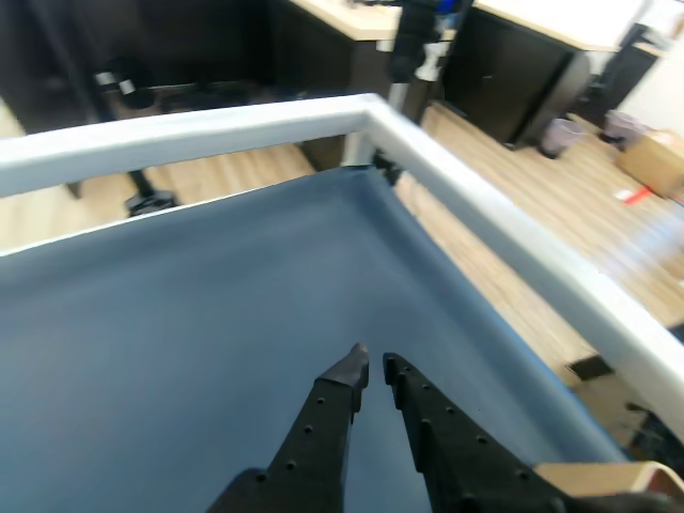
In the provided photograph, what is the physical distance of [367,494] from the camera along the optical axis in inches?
7.22

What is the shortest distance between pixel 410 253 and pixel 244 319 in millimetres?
195

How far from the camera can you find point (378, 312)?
10.33 inches

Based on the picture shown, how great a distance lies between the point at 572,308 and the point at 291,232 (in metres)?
0.269

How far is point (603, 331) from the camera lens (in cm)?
18.6

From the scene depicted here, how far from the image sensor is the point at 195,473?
0.184m

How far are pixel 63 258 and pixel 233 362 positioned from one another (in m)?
0.203

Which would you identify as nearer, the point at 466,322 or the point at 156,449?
the point at 156,449

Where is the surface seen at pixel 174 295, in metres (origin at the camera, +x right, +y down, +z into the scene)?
(-0.154, 0.038, 0.254)

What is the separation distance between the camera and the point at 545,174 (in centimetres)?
161.4

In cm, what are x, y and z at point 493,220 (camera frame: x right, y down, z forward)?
(14.3, -3.2, 23.7)

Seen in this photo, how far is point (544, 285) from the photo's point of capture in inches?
8.34

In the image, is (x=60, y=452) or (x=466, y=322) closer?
(x=60, y=452)

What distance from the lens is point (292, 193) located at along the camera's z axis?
0.355 meters

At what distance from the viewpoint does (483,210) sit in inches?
9.55

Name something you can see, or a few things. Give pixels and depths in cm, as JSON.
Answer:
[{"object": "dark blue-grey mat", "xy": [160, 331], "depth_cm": 23.3}, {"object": "white rail", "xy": [514, 246], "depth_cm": 22.5}]

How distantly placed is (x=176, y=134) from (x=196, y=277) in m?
0.147
